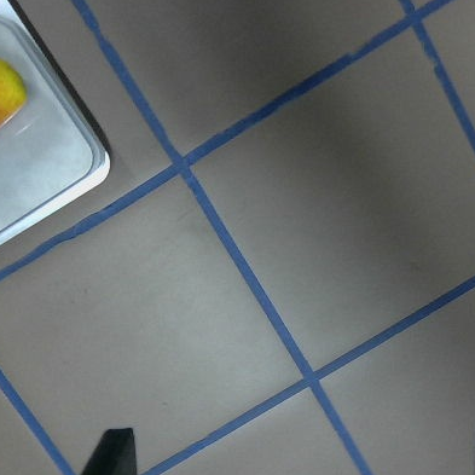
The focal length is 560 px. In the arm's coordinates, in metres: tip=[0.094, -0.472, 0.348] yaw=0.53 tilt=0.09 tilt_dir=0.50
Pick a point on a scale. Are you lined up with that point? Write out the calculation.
Scale: pixel (44, 157)
Where the gripper would land: (241, 256)
Error right in the image: about -0.158 m
Error up in the image: about 0.091 m
Image right, in the arm's axes = (cos(yaw), sin(yaw)) = (cos(0.53), sin(0.53)) = (0.863, 0.506)
Image up, in the arm's axes = (-sin(yaw), cos(yaw)) = (-0.506, 0.863)
Move = error right * image right + error up * image up = -0.158 * (0.863, 0.506) + 0.091 * (-0.506, 0.863) = (-0.182, -0.001) m
Goal = tip + move = (0.094, -0.472) + (-0.182, -0.001) = (-0.088, -0.473) m
Distance to move = sqrt((-0.182)^2 + (-0.001)^2) = 0.182 m
Lined up (within 0.02 m)? 0.182 >= 0.02, so no
